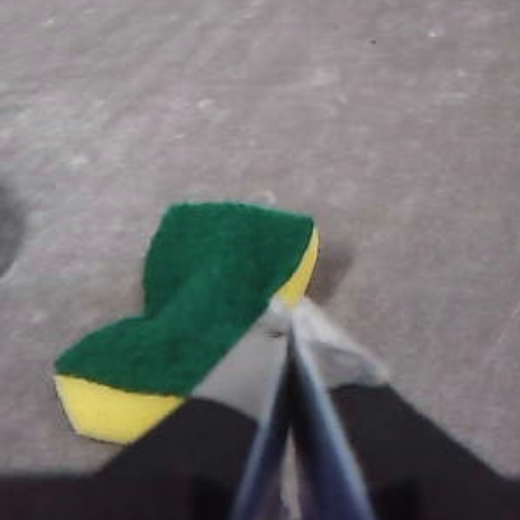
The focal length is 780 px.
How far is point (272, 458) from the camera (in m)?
0.107
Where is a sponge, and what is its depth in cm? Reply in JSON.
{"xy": [221, 254], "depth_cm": 30.4}
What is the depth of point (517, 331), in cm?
29.2
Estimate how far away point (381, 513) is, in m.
0.070
